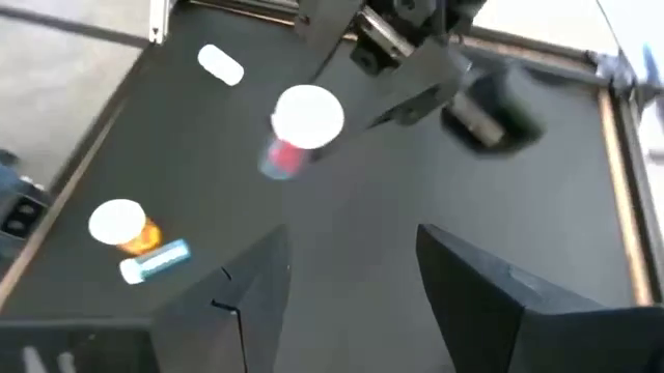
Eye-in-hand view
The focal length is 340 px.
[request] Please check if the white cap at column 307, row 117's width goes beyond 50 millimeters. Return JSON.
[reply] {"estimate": false}
